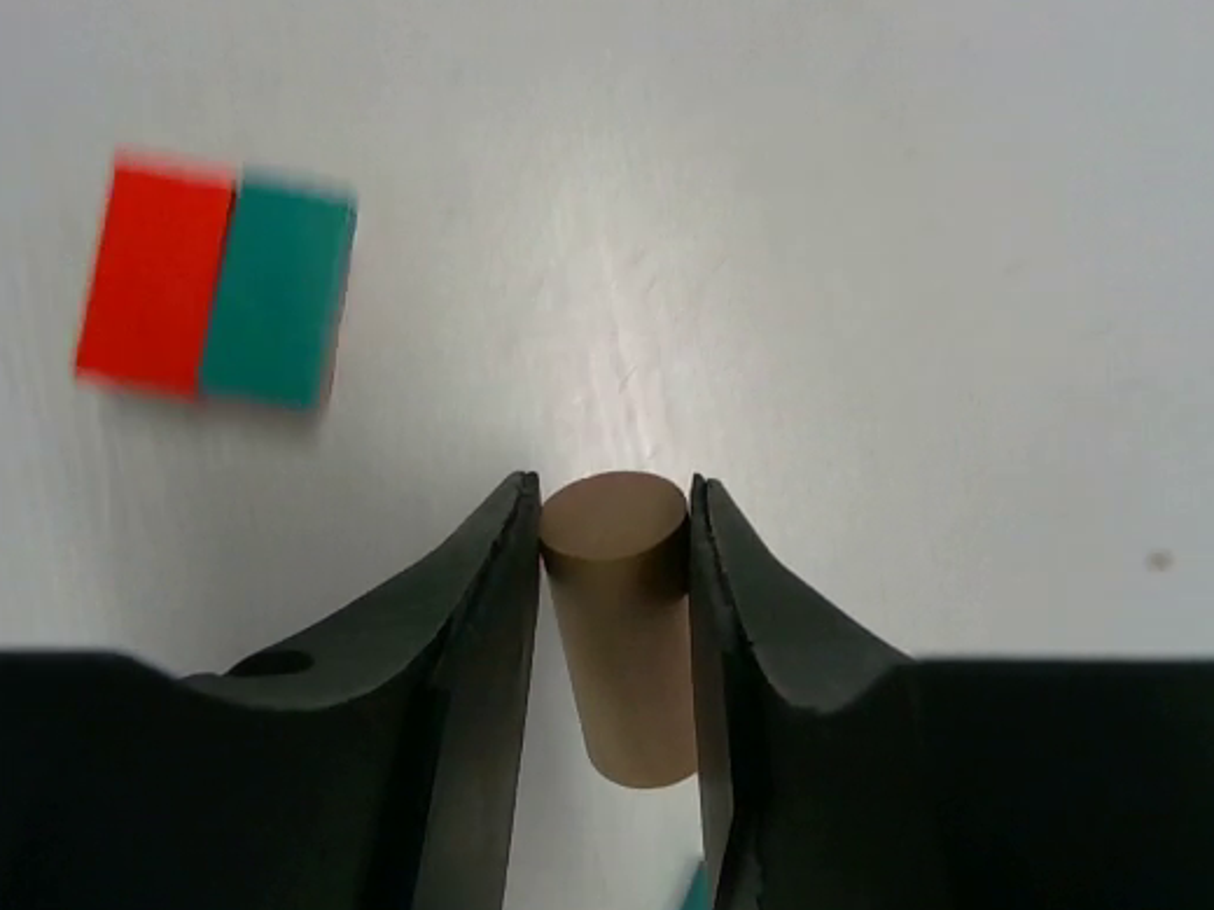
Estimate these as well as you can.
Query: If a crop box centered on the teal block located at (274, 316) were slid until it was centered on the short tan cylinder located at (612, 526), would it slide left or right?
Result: right
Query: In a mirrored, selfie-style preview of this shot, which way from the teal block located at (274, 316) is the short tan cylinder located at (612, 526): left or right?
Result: left
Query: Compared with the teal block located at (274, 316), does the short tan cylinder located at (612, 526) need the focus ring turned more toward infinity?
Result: no
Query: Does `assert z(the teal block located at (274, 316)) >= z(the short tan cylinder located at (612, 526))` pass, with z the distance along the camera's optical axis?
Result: yes
